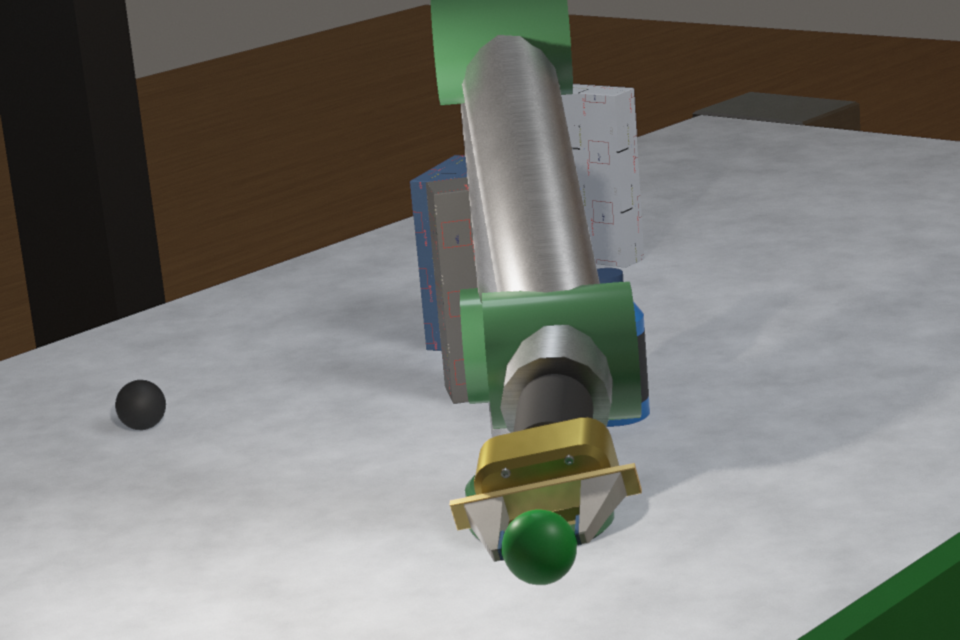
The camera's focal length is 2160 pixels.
From the camera, how far is the surface at (841, 397) in m? Roughly is fine. Answer in JSON.
=> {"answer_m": 1.8}
From where the camera is, is the surface at (223, 97) the more distant one compared to the ball located at (539, 547)? Answer in JSON.
=> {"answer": true}
From this vantage point, how far off is the surface at (141, 416) in m? Roughly is fine. Answer in JSON.
=> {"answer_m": 1.8}
Could you figure out which of the surface at (577, 456) and the surface at (98, 529) is farther away? Answer in JSON.
=> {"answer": "surface at (98, 529)"}
Between the surface at (525, 86) and the ball located at (539, 547), what's the distance in m? Roughly is fine. Answer in JSON.
=> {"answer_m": 0.4}
